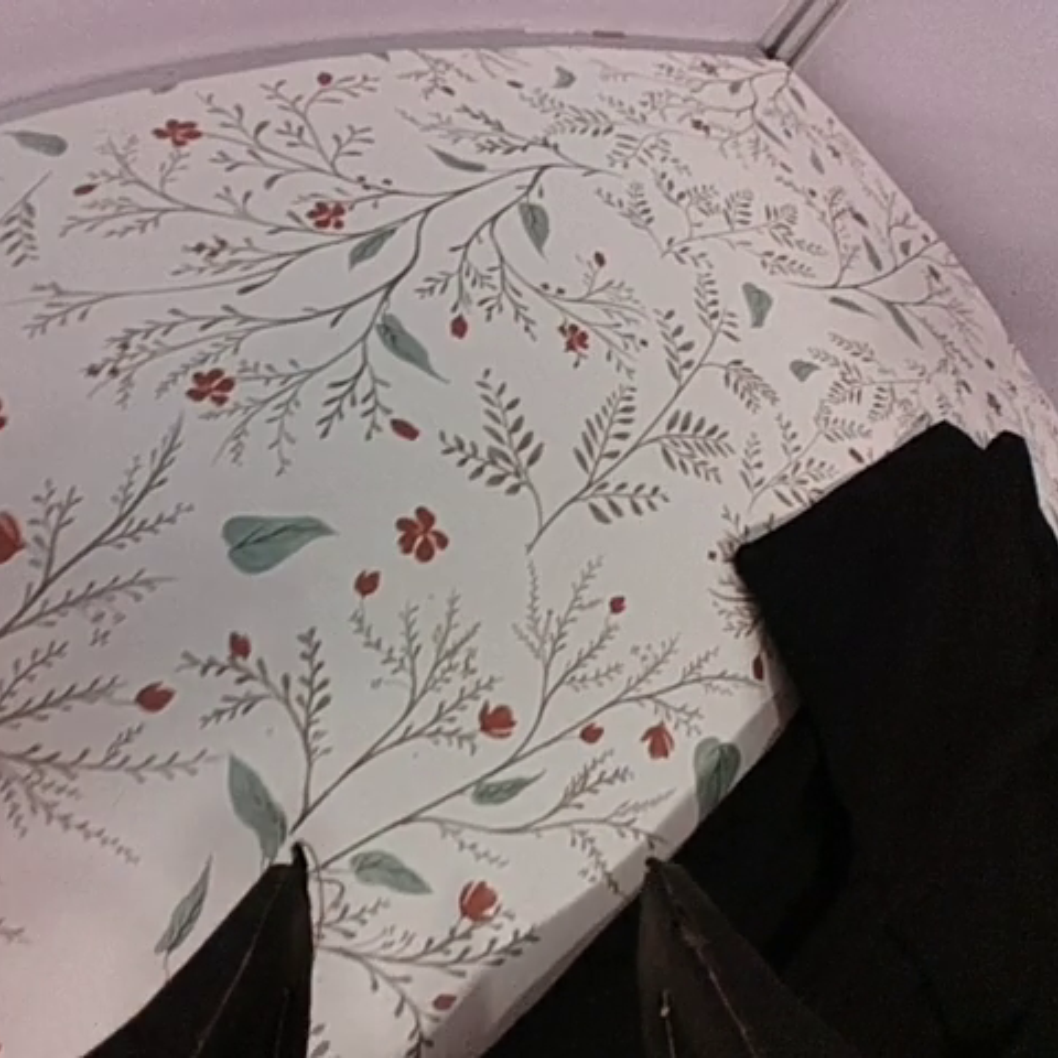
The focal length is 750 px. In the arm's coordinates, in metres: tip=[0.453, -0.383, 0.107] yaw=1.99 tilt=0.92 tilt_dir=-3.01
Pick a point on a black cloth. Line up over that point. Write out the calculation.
Black cloth: pixel (937, 854)
Where the gripper would land: (340, 866)
Error right in the picture ≈ 0.229 m
Error up in the picture ≈ -0.016 m
Picture right, in the arm's axes = (cos(yaw), sin(yaw)) = (cos(1.99), sin(1.99)) = (-0.407, 0.913)
Picture up, in the arm's axes = (-sin(yaw), cos(yaw)) = (-0.913, -0.407)
Move = error right × picture right + error up × picture up = 0.229 × (-0.407, 0.913) + (-0.016) × (-0.913, -0.407) = (-0.079, 0.216) m
New position = tip + move = (0.453, -0.383) + (-0.079, 0.216) = (0.374, -0.167) m
Length of the move = √((-0.079)² + 0.216²) = 0.230 m
Lined up before moving (within 0.02 m)? 0.230 ≥ 0.02, so no
